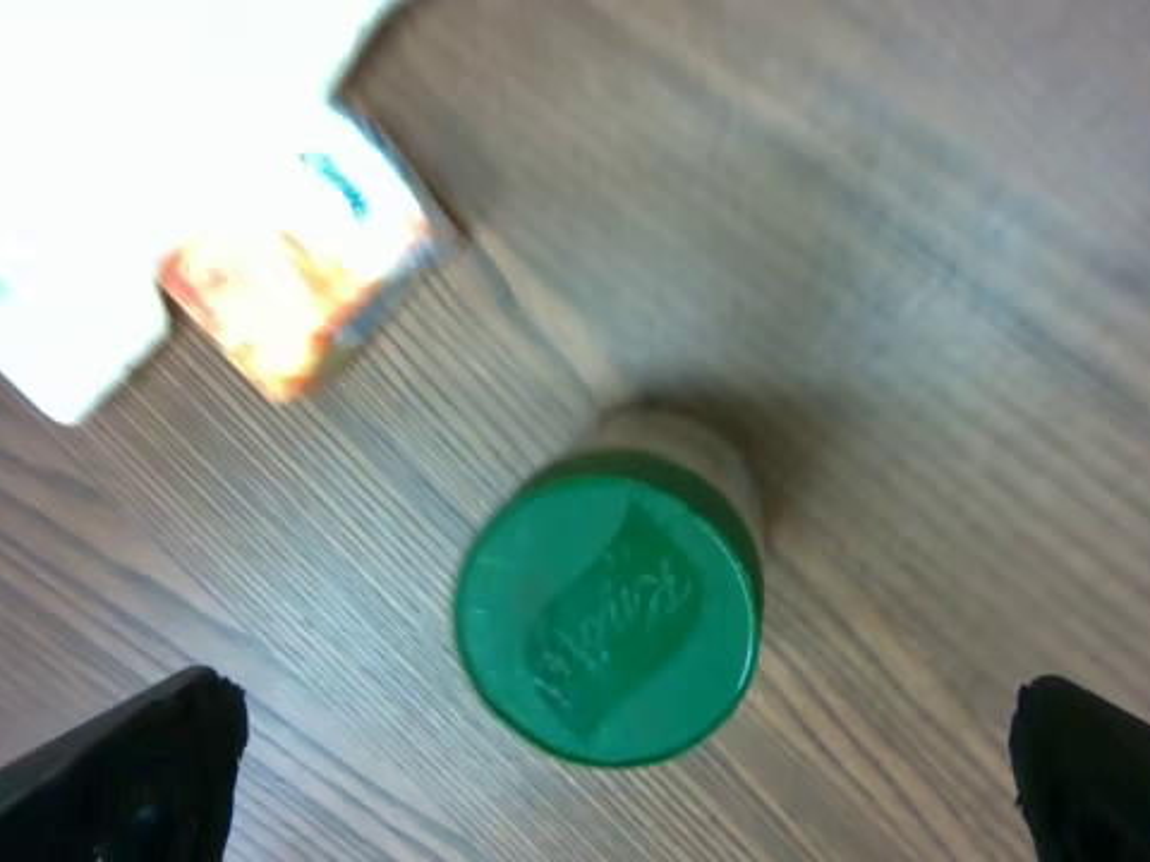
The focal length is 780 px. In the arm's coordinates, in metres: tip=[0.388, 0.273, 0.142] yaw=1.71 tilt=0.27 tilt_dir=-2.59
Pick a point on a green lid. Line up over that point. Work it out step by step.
Green lid: at (609, 587)
Going straight down, the gripper lands at: (678, 544)
Gap right in the picture ≈ -0.014 m
Gap up in the picture ≈ -0.009 m
Picture right, in the arm's axes = (cos(yaw), sin(yaw)) = (cos(1.71), sin(1.71)) = (-0.139, 0.990)
Picture up, in the arm's axes = (-sin(yaw), cos(yaw)) = (-0.990, -0.139)
Move = gap right · picture right + gap up · picture up = -0.014 · (-0.139, 0.990) + (-0.009) · (-0.990, -0.139) = (0.011, -0.013) m
New position = tip + move = (0.388, 0.273) + (0.011, -0.013) = (0.399, 0.260) m
Length of the move = √(0.011² + (-0.013)²) = 0.017 m
Lined up before moving (within 0.02 m)? 0.017 < 0.02, so yes
